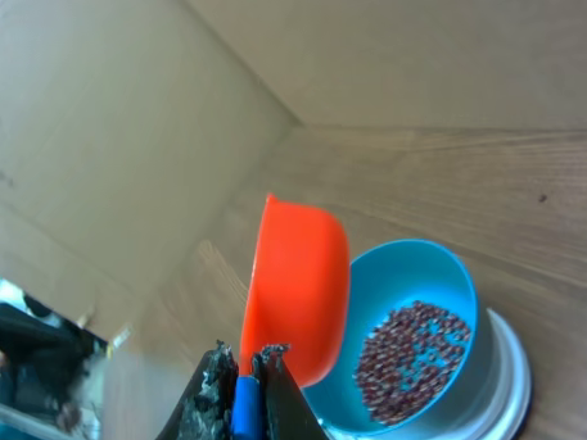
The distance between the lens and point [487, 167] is 52.0 centimetres.
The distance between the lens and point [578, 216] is 39.8 centimetres.
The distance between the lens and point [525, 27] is 38.9 centimetres.
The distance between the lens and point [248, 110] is 104.7 centimetres.
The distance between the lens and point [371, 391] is 37.5 centimetres.
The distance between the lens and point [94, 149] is 93.2 centimetres.
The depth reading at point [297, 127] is 109.3 centimetres.
